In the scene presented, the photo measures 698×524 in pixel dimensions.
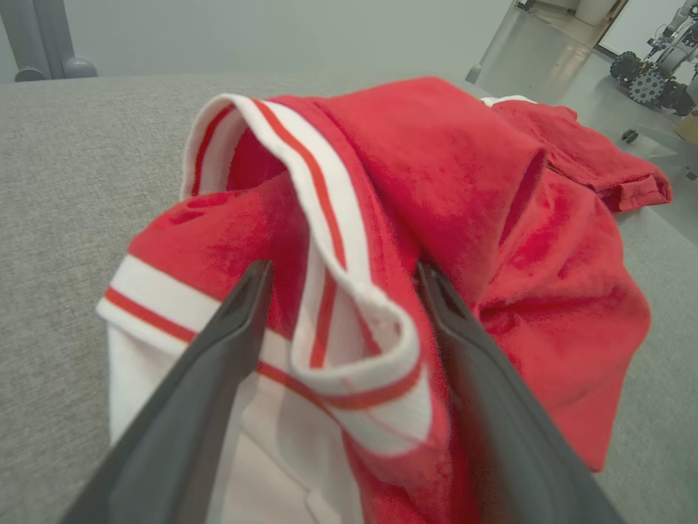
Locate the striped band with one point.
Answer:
(333, 239)

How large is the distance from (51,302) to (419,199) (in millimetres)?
134

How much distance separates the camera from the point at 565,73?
204.0 centimetres

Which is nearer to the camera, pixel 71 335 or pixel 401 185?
pixel 401 185

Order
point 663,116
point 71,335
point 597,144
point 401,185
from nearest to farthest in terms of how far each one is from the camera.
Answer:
point 401,185
point 71,335
point 597,144
point 663,116

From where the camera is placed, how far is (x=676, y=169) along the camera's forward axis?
4.520ft

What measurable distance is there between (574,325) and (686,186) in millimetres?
1809

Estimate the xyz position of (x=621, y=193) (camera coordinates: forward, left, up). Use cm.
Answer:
(28.7, -21.8, 5.5)

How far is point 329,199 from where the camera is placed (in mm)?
88

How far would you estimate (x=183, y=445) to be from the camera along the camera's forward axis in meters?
0.06

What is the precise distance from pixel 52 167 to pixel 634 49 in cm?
330.3

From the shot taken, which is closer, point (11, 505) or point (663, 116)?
point (11, 505)

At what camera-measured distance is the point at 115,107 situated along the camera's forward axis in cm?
19.7

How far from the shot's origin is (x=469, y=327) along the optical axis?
0.08 metres

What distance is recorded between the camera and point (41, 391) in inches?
4.17

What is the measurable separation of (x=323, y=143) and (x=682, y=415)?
257 millimetres

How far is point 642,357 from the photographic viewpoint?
0.22 m

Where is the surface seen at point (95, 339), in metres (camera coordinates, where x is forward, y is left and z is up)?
(0.120, 0.089, -0.027)
